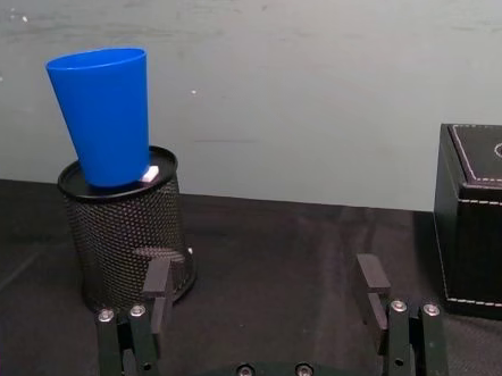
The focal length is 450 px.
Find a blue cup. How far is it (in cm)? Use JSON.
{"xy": [100, 84], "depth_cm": 25.4}
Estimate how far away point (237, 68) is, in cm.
74.5
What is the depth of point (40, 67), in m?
0.849
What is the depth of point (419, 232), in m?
0.387
